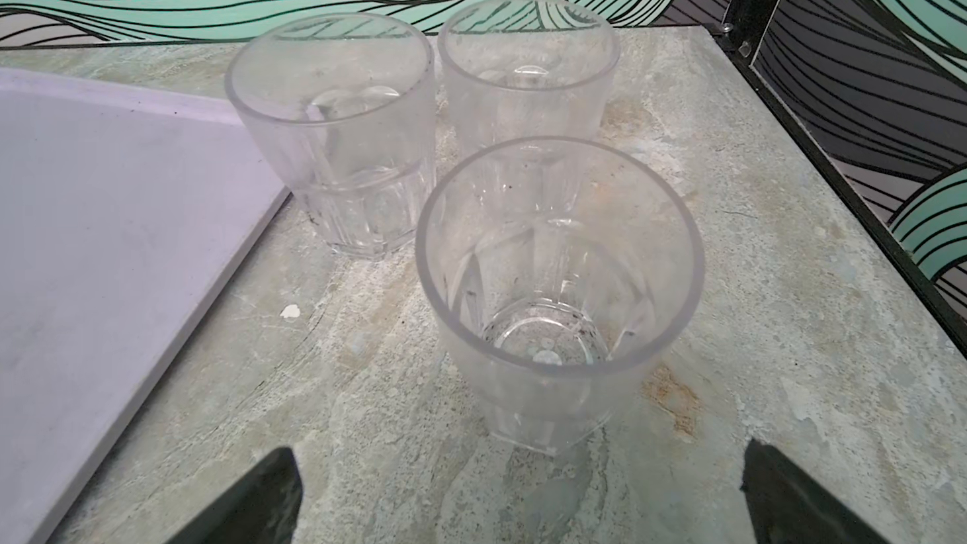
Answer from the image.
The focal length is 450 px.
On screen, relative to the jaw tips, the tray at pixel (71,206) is higher.
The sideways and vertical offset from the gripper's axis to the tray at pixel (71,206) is 249 mm to the left and 22 mm down.
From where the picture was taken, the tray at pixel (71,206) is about 252 mm away.
